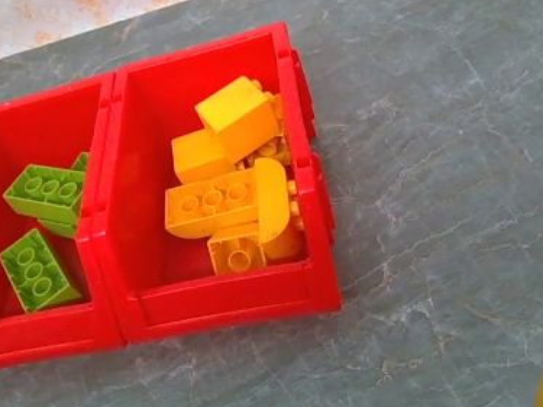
Looking through the camera, the spot at pixel (132, 257) is about 318 millimetres away.
Looking at the spot at pixel (293, 264) and the spot at pixel (76, 52), what sits nearer the lens is the spot at pixel (293, 264).
Of the spot at pixel (57, 252) and the spot at pixel (285, 238), the more remote from the camera is the spot at pixel (57, 252).
The camera is separated from the spot at pixel (118, 404) by 327 millimetres.
